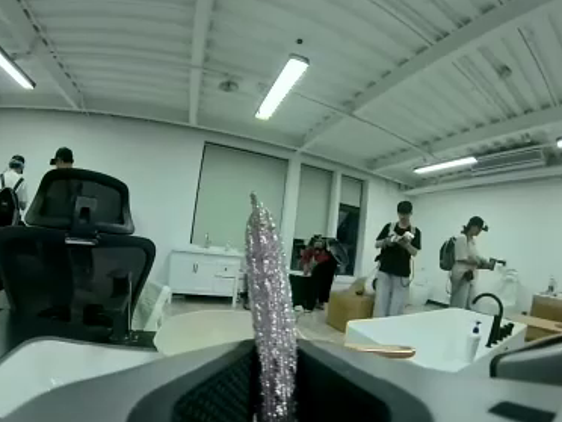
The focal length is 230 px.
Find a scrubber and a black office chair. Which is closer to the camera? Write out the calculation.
Scrubber: at (274, 350), depth ~ 9.0 cm
Black office chair: at (73, 251), depth ~ 53.4 cm
Depths: 9.0 < 53.4
Closer to the camera: scrubber
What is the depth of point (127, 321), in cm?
49.3
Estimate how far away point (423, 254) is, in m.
4.490
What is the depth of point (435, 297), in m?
4.049
